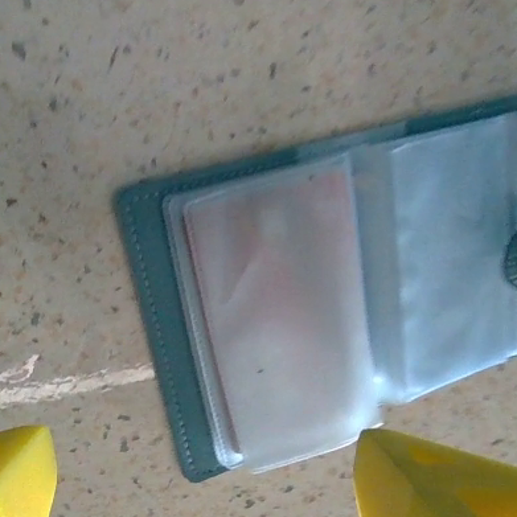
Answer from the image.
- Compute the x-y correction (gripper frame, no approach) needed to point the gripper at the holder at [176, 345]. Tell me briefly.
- Shift 9 millimetres left and 27 millimetres down.
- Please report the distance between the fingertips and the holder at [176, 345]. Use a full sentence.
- The holder at [176, 345] is located 76 millimetres from the end effector's fingertips.
